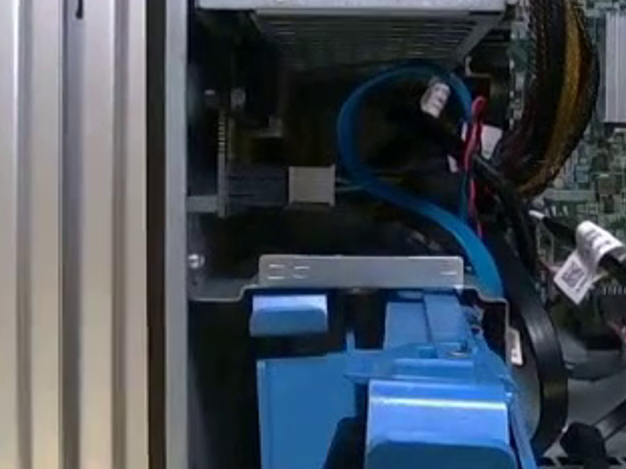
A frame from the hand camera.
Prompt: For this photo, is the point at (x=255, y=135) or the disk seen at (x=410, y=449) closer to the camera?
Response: The disk seen at (x=410, y=449).

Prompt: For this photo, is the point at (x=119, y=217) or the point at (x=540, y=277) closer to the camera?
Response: The point at (x=540, y=277).

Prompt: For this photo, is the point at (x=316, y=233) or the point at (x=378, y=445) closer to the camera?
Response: The point at (x=378, y=445).

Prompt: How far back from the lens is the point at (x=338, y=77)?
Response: 246 millimetres.

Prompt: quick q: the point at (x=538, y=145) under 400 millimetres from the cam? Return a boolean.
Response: True

